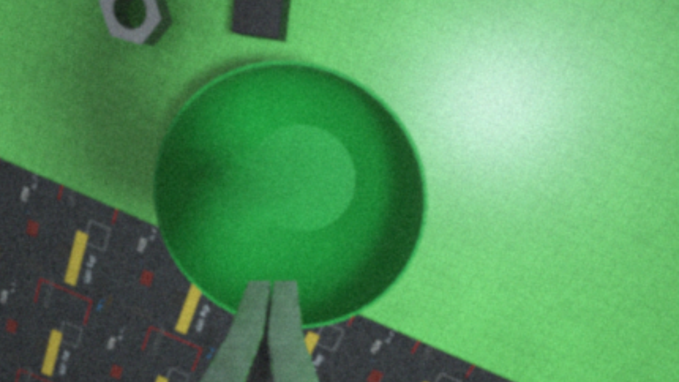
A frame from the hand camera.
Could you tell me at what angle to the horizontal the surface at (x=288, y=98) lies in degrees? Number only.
47
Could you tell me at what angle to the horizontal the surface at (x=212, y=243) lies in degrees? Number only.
63
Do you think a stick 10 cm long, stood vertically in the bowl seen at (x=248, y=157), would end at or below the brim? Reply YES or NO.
NO.
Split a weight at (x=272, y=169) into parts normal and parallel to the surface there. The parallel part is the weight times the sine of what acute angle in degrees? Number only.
0
